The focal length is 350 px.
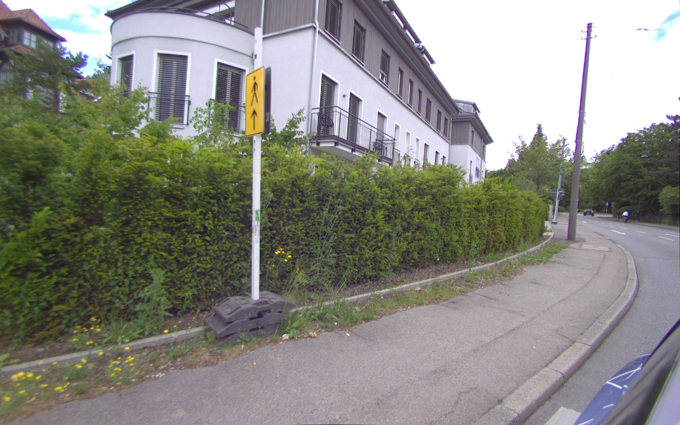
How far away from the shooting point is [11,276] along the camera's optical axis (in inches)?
115

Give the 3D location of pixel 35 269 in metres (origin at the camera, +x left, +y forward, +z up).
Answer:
(2.58, 3.03, -0.51)

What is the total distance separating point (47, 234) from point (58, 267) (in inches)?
12.5

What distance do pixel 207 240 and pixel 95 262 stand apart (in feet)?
3.68

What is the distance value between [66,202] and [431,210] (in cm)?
564

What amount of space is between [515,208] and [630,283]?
388cm

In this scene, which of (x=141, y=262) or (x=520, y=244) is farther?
(x=520, y=244)

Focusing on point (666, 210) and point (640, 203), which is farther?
point (640, 203)

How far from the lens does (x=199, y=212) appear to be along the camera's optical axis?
4006mm

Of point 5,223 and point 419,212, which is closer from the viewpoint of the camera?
point 5,223

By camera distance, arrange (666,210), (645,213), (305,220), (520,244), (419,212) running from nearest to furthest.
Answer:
(305,220)
(419,212)
(520,244)
(666,210)
(645,213)

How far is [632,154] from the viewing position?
54003mm

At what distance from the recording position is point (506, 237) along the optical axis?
373 inches

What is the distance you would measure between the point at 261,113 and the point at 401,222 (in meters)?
3.31

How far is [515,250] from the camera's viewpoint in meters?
10.0

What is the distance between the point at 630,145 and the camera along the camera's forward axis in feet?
184

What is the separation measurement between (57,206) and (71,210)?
129mm

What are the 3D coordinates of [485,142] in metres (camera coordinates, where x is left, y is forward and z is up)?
(-18.04, 42.40, 7.64)

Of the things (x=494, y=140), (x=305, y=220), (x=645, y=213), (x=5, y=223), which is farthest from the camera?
(x=645, y=213)

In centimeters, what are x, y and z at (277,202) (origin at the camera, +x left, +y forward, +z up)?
(78, 471, 7)

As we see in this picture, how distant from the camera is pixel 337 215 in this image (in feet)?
17.0

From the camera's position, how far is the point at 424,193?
6.73 m

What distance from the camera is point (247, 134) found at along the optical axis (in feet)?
31.7
